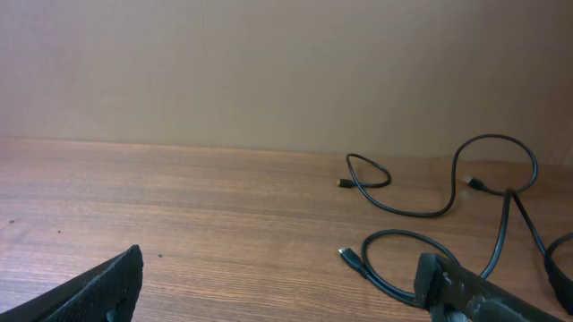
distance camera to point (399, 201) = 47cm.
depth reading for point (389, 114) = 58cm.
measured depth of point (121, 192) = 48cm.
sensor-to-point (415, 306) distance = 29cm.
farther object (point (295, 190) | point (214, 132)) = Point (214, 132).
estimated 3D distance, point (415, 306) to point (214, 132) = 50cm.
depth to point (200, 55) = 57cm.
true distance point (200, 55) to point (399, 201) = 46cm.
